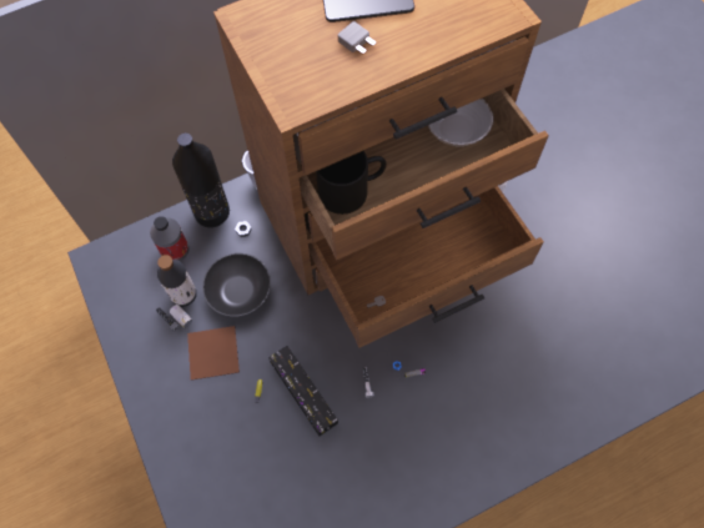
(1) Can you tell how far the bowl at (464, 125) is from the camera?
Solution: about 4.4 feet
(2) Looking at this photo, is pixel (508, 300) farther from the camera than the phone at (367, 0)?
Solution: yes
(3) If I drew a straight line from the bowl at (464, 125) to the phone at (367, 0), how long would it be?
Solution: about 1.0 feet
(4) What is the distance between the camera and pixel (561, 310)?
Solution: about 5.3 feet
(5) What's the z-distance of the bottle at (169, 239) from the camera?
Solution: about 5.2 feet
